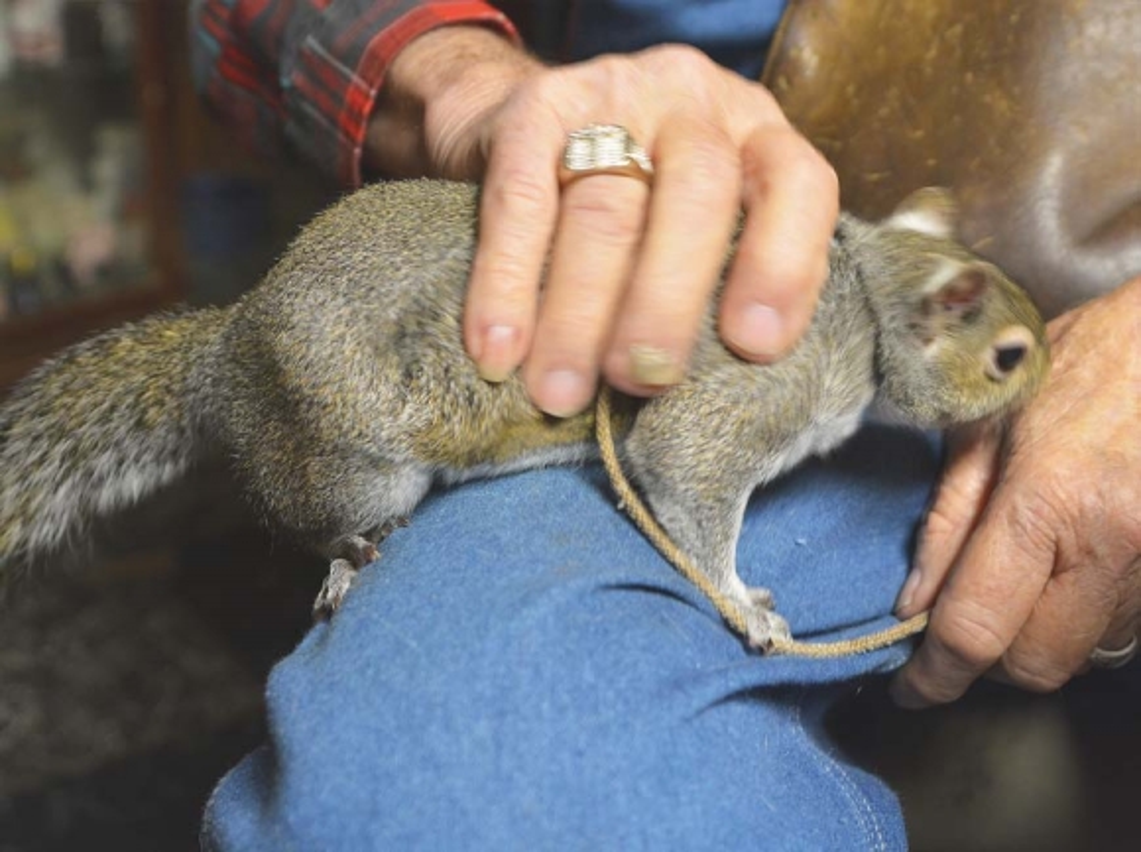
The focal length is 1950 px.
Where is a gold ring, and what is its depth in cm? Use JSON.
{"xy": [604, 154], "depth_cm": 48.2}
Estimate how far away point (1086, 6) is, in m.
0.526
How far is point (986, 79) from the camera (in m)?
0.534
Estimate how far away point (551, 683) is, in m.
0.432
